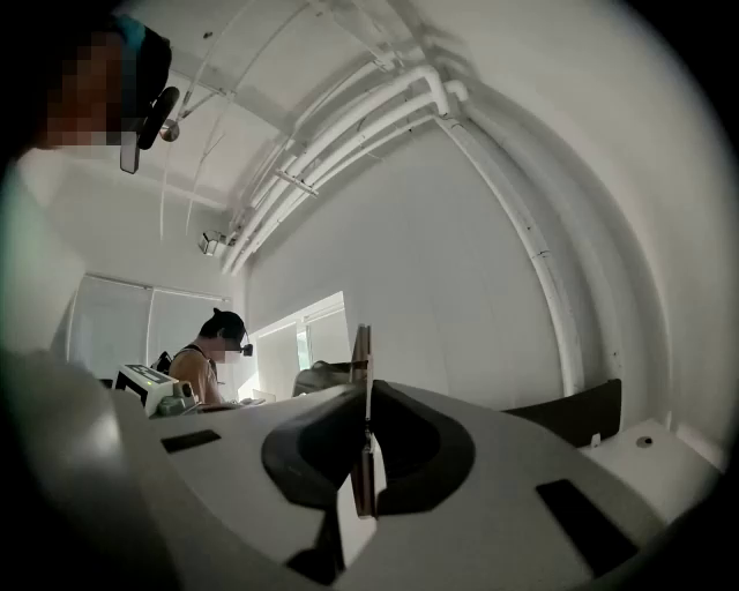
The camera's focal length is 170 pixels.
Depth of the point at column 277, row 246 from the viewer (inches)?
77.3
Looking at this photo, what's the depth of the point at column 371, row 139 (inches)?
43.8
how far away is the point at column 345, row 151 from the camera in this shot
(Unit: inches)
44.3
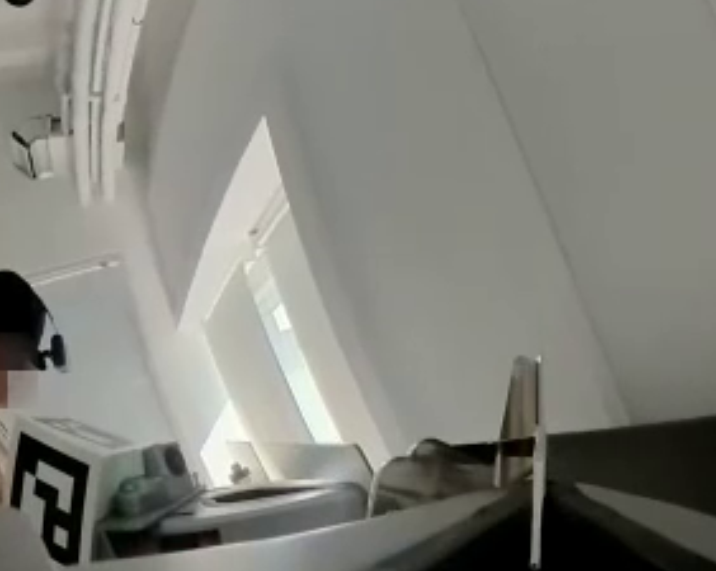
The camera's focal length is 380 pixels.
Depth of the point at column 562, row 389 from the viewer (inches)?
17.8
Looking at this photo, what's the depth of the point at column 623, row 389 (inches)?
15.0
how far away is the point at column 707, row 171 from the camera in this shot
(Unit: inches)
10.1
